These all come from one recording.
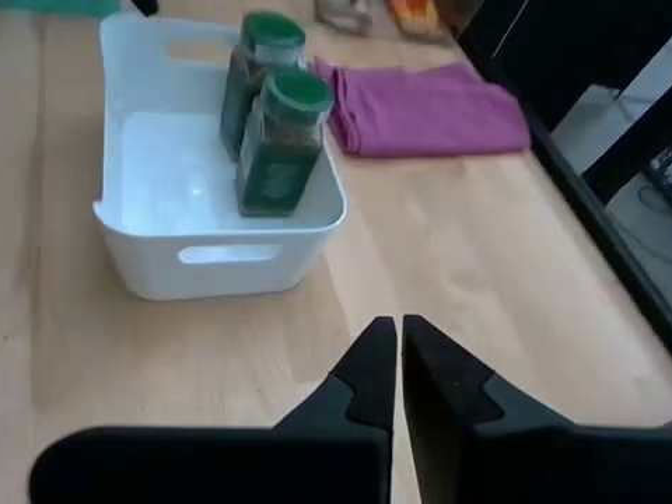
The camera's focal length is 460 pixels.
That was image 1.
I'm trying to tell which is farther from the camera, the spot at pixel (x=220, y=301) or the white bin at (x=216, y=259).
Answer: spot at pixel (x=220, y=301)
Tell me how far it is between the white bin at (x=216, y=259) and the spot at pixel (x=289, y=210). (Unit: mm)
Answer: 96
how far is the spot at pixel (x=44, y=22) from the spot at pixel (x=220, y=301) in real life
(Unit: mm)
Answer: 321
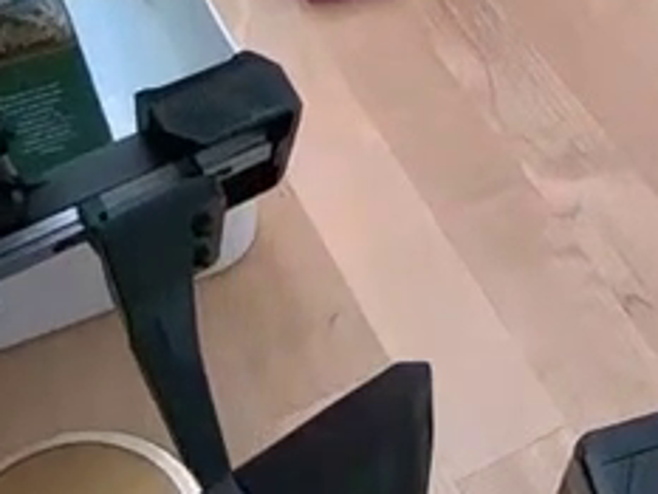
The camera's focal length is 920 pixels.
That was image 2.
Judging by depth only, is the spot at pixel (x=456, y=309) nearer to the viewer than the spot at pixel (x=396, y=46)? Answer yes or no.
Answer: Yes
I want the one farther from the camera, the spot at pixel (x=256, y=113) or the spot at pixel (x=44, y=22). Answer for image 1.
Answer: spot at pixel (x=44, y=22)
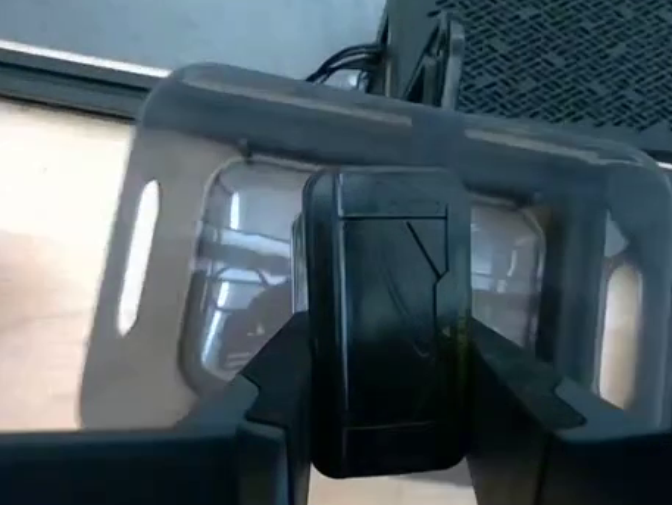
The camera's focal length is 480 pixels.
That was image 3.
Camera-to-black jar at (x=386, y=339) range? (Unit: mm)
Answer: 86
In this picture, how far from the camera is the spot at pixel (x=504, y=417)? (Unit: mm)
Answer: 71
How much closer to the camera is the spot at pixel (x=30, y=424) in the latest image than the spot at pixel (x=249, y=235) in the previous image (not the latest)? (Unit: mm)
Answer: 148
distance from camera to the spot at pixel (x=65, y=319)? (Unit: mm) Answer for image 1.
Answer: 273
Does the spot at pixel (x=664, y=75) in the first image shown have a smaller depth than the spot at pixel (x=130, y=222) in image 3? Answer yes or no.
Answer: No
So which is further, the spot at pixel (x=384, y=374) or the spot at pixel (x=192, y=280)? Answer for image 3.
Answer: spot at pixel (x=192, y=280)
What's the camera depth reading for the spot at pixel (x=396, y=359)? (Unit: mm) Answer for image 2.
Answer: 348
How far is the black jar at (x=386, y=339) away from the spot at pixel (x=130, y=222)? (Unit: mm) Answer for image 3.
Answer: 111
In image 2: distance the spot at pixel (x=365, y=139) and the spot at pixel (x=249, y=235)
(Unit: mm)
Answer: 75
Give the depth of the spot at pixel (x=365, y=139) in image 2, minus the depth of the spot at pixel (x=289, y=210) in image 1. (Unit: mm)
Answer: 65
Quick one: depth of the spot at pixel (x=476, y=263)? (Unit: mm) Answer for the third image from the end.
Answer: 398
